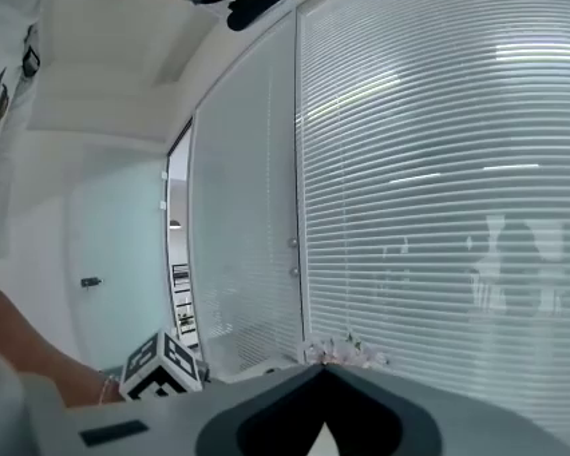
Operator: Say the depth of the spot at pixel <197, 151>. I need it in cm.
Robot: 150.4 cm
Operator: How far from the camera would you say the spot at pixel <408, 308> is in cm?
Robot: 39.6 cm
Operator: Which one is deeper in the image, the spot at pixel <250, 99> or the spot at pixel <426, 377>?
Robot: the spot at pixel <250, 99>
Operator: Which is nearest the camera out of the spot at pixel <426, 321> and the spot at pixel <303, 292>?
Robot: the spot at pixel <426, 321>
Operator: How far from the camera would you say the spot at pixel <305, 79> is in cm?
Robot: 72.4 cm
